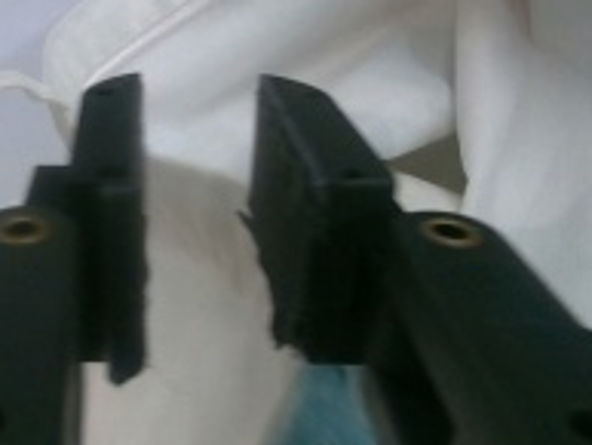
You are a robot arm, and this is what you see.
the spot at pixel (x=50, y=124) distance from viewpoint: 33.8 cm
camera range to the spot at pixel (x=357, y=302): 9.1 cm
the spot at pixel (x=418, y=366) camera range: 8.0 cm
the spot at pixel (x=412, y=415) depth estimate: 8.0 cm
